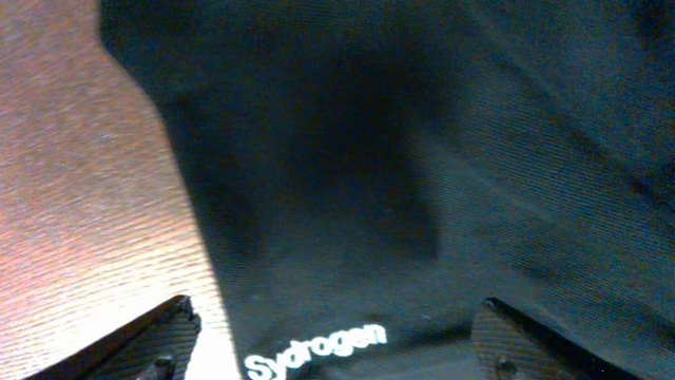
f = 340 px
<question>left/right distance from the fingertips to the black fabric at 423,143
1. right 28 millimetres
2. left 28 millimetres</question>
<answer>1</answer>
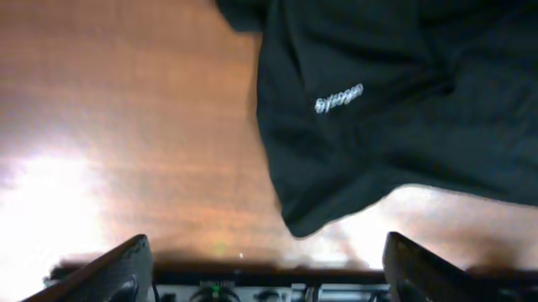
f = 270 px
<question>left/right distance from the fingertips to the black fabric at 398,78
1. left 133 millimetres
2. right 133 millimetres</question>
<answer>2</answer>
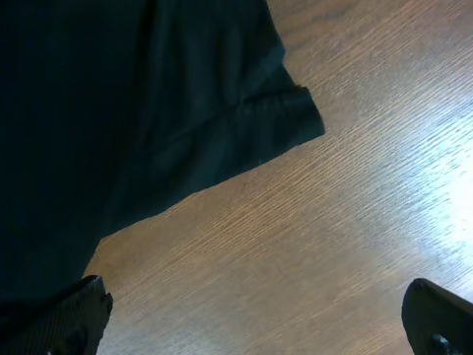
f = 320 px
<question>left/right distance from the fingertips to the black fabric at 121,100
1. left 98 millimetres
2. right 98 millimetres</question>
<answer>1</answer>
